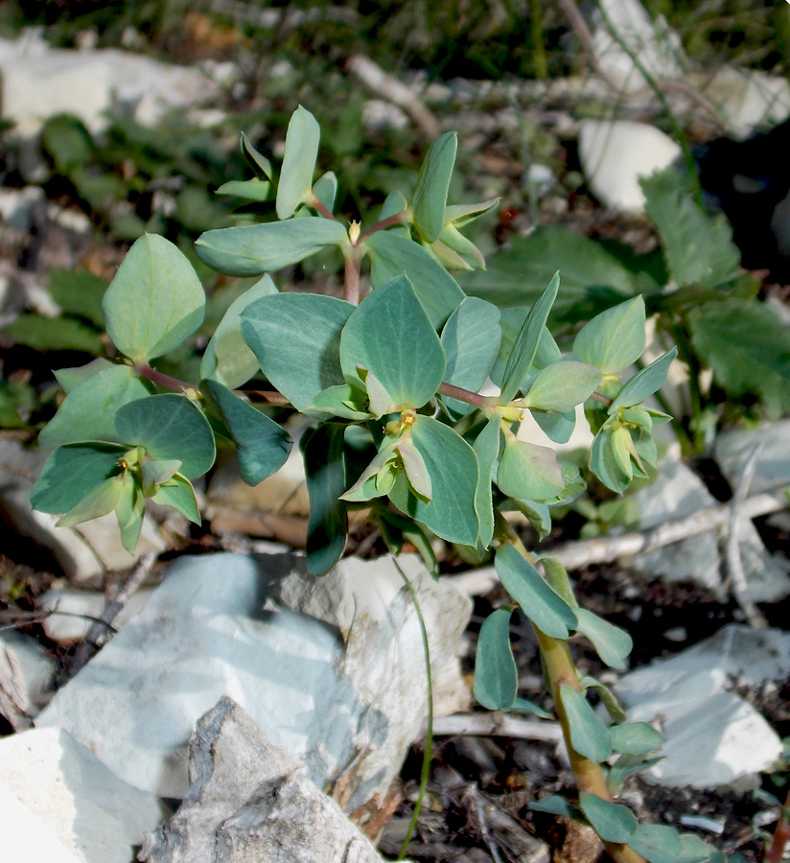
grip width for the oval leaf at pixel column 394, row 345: 0.014 m.
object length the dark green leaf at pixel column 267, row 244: 0.024 m.
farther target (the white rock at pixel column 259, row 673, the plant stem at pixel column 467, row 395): The white rock.
